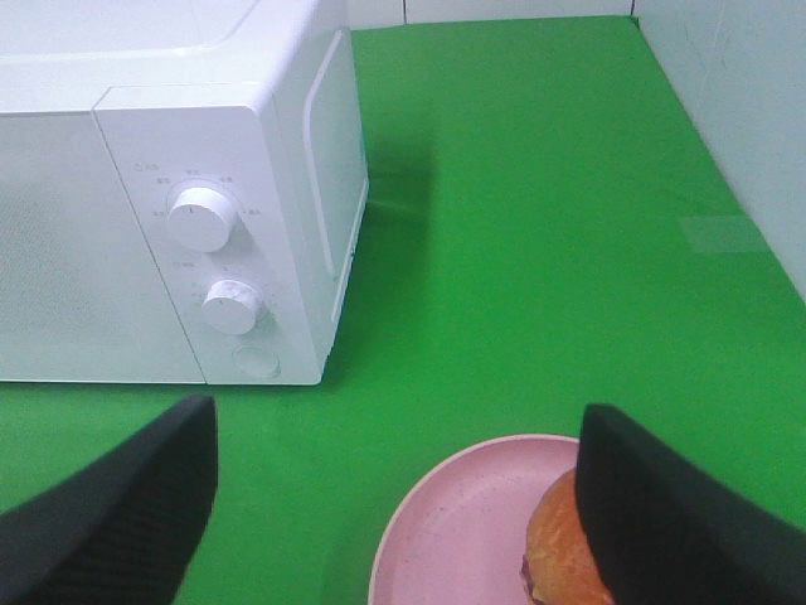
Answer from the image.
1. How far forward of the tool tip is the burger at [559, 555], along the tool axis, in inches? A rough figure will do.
5 in
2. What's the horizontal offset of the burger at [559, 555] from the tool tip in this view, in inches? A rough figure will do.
3 in to the right
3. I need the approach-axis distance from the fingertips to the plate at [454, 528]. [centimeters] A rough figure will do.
21 cm
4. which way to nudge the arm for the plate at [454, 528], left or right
right
